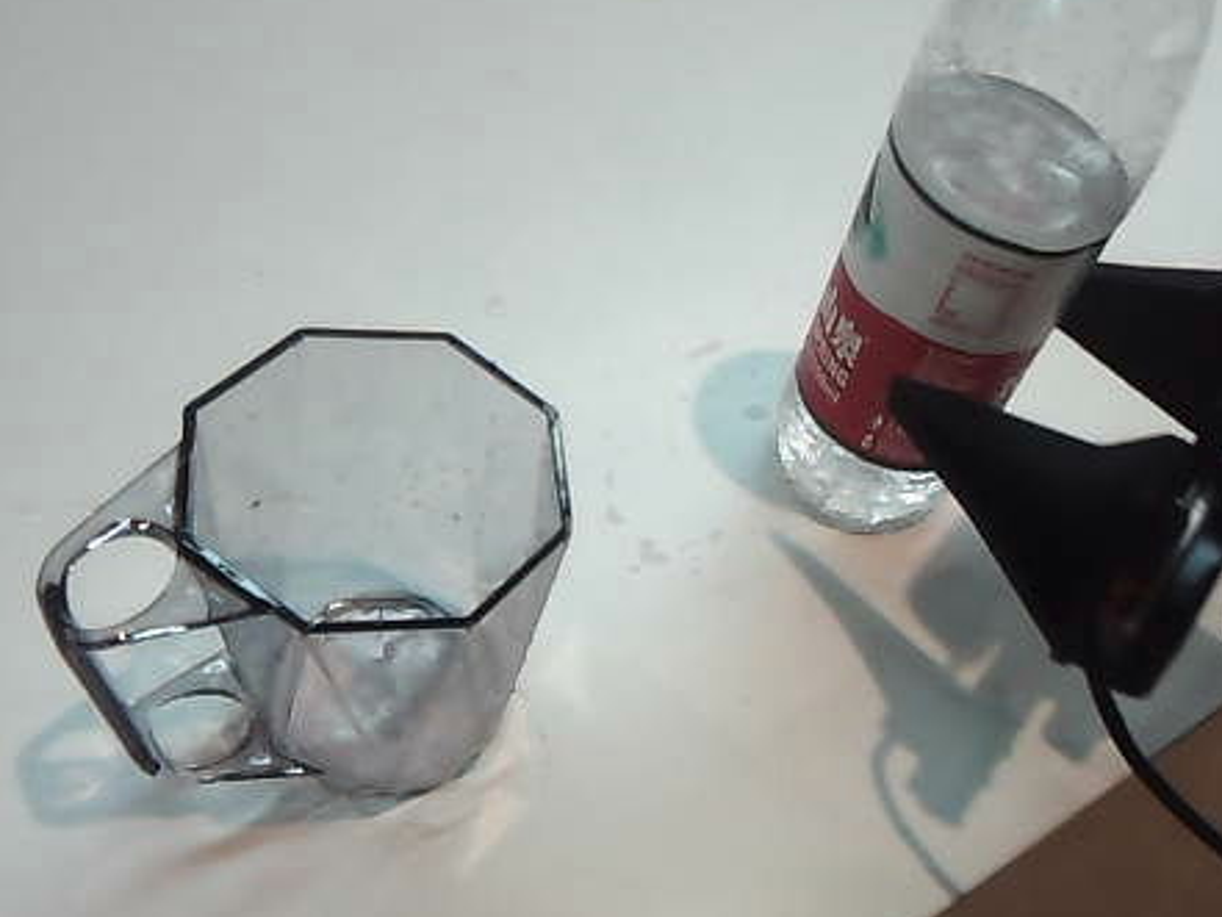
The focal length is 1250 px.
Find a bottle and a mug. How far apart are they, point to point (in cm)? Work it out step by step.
Bottle: pixel (1054, 67), depth: about 27.8 cm
Mug: pixel (358, 502), depth: about 33.3 cm
Difference across the image: about 19.3 cm
Depth difference = 33.3 - 27.8 = 5.5 cm
Straight-line distance = sqrt(difference across the image^2 + depth difference^2) = sqrt(19.3^2 + 5.5^2) = 20.1 cm
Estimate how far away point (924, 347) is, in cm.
33.5
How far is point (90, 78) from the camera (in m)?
0.439
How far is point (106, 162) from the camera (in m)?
0.422
